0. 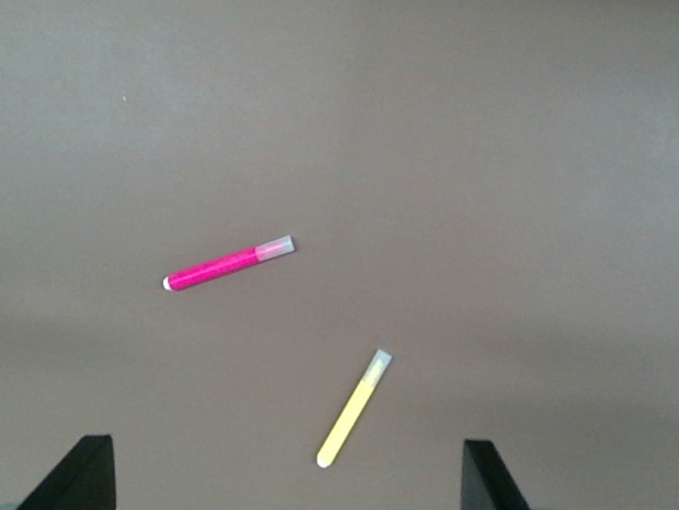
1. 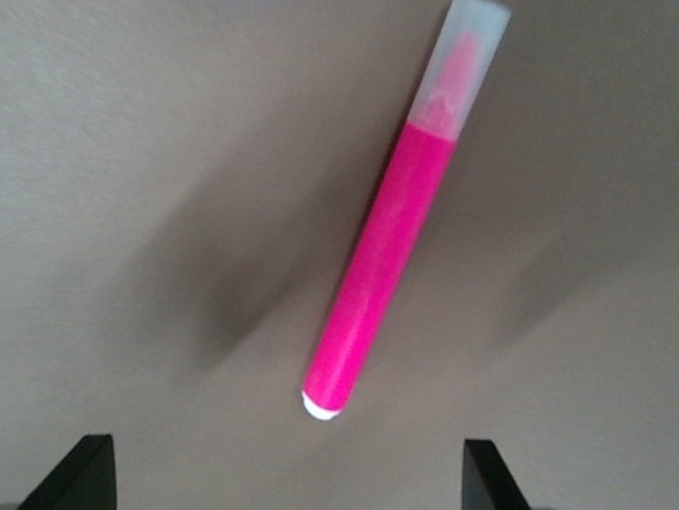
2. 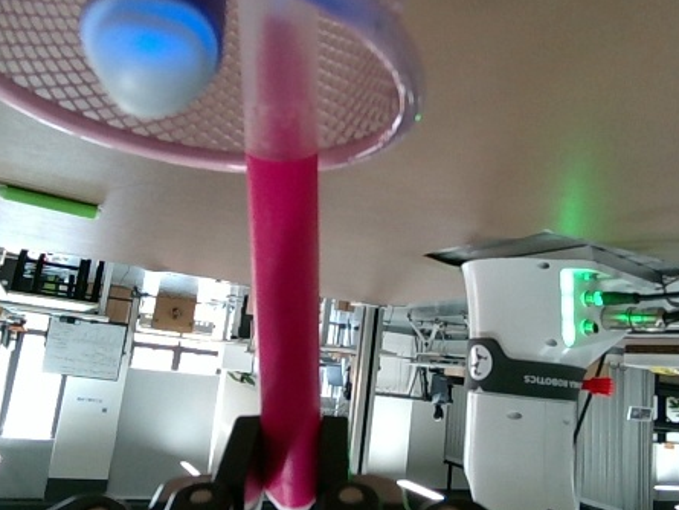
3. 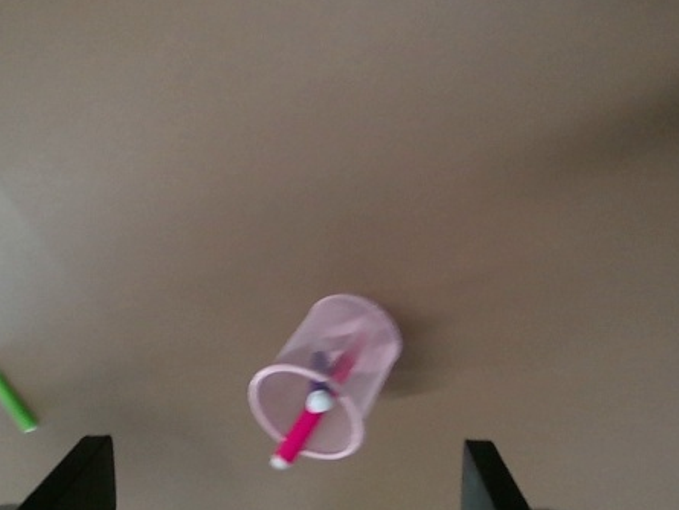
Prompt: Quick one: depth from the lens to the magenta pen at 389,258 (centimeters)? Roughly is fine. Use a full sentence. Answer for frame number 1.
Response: Measured from the camera, the magenta pen at 389,258 is 17cm away.

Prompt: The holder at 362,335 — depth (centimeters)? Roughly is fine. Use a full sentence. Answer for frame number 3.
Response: The distance between the camera and the holder at 362,335 comes out to 47cm.

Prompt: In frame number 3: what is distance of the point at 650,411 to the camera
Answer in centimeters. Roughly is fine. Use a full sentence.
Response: The depth of the point at 650,411 is 43cm.

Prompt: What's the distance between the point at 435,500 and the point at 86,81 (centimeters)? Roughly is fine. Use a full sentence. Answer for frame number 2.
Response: The distance of the point at 435,500 from the point at 86,81 is about 12cm.

